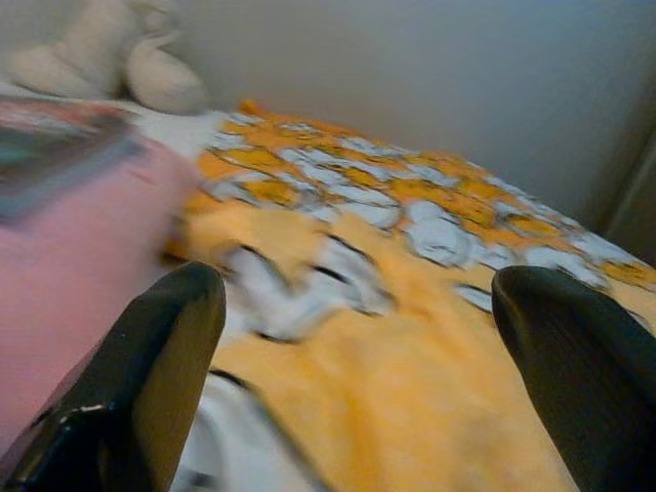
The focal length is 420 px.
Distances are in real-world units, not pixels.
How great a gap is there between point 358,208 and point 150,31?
2.537 ft

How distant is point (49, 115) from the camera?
13.26 inches

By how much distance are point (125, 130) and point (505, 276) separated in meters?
0.354

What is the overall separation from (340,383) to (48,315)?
0.174m

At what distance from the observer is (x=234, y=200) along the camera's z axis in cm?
61.0

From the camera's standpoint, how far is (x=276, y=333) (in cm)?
33.5

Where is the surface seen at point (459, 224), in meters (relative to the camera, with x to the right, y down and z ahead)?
(0.230, -0.030, 0.732)

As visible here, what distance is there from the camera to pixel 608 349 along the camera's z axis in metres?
0.065

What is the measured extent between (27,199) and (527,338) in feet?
0.861

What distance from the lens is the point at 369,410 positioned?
0.262 m

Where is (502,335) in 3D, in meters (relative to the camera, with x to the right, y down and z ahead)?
(0.043, 0.023, 0.103)

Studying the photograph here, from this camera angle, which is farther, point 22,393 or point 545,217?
point 545,217

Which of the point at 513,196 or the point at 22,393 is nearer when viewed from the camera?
the point at 22,393

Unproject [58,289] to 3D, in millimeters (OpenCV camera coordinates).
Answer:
(-141, 25, 217)

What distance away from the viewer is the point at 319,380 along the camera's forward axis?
0.926 feet

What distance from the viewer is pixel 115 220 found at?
28.5 centimetres

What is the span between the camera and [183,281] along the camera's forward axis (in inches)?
3.47

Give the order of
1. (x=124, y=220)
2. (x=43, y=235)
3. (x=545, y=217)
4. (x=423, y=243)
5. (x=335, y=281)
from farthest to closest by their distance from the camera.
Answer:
(x=545, y=217)
(x=423, y=243)
(x=335, y=281)
(x=124, y=220)
(x=43, y=235)

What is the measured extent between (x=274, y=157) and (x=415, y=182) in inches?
12.79

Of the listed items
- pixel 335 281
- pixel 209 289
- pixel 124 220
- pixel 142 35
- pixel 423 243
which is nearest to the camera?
pixel 209 289

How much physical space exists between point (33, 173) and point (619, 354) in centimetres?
28.8

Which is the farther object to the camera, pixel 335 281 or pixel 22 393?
pixel 335 281

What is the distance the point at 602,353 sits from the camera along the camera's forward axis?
0.215 feet
